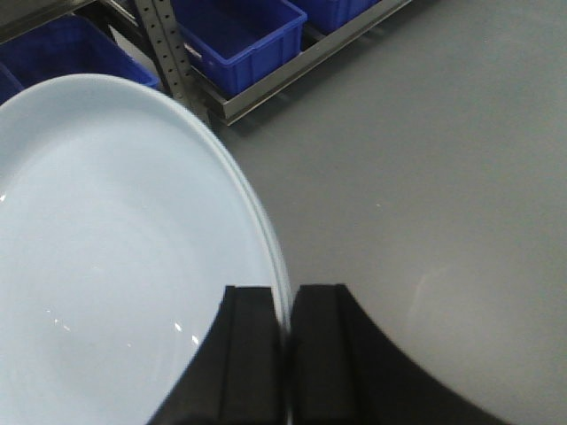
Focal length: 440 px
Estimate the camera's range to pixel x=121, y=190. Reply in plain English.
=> 0.218m, roughly.
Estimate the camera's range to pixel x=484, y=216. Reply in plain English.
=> 1.301m, roughly.
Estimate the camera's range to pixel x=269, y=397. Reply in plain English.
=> 0.079m, roughly.
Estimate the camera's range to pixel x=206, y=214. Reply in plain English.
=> 0.193m, roughly.
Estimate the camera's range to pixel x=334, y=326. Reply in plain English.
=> 0.096m, roughly.
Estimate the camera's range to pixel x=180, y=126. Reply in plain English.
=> 0.166m, roughly.
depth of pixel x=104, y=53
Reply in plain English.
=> About 1.392m from the camera.
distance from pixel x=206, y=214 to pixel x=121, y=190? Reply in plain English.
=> I'd say 0.053m.
